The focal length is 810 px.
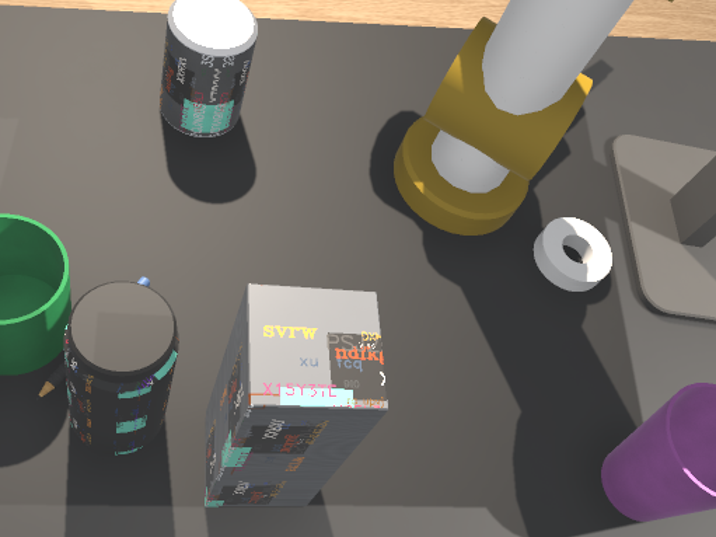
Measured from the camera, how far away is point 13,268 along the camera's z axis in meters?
0.608

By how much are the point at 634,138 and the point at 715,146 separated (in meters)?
0.116

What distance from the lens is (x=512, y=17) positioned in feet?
1.949

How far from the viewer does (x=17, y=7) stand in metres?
0.756

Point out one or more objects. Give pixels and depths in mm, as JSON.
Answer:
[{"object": "cup", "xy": [706, 449], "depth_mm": 648}, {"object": "jar", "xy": [119, 365], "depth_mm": 456}]

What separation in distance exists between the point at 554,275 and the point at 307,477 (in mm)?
343

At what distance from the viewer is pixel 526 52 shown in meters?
0.596

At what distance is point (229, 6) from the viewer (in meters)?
0.676

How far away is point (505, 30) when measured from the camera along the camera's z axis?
60.7cm

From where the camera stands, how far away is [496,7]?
2198 mm

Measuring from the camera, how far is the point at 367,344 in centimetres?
44.3

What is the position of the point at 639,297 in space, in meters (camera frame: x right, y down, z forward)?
(0.271, 0.029, 0.785)

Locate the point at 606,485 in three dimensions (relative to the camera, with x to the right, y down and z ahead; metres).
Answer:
(0.204, 0.179, 0.664)
